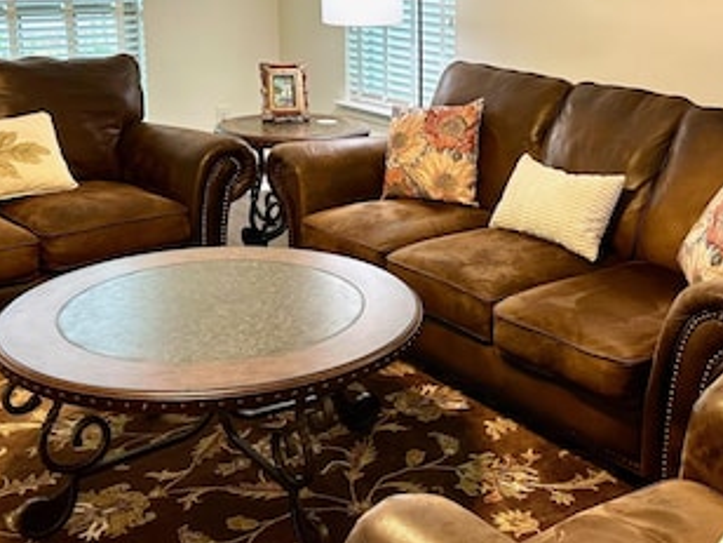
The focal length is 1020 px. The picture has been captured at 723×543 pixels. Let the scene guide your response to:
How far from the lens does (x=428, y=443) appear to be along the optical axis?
3.08 metres

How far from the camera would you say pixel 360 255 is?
3.53 meters

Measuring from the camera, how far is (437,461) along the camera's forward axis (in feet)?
9.76

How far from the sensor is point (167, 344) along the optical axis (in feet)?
8.32

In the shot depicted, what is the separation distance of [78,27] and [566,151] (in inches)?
118

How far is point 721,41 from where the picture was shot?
343cm

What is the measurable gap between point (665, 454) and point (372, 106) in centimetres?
309

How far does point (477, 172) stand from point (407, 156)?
28 cm

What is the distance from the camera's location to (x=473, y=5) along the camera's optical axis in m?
4.48

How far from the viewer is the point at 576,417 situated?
2864 millimetres

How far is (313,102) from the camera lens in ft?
18.8

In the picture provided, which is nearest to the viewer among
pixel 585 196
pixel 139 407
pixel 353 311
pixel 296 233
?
pixel 139 407

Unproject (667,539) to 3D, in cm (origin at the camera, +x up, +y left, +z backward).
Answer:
(-46, -53, -176)

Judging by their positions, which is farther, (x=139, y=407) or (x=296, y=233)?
(x=296, y=233)

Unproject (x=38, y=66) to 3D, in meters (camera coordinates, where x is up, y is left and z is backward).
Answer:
(0.87, 1.36, -4.37)

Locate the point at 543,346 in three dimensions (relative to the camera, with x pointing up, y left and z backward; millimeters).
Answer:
(-208, -508, -2832)

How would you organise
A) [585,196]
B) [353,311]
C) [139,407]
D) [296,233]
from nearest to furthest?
1. [139,407]
2. [353,311]
3. [585,196]
4. [296,233]

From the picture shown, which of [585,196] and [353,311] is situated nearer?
[353,311]

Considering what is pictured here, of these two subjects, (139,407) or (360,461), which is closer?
(139,407)

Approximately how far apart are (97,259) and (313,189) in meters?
0.83

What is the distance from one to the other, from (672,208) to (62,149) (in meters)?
2.53

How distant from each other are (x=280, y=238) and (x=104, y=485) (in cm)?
234

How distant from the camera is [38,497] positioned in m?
2.85
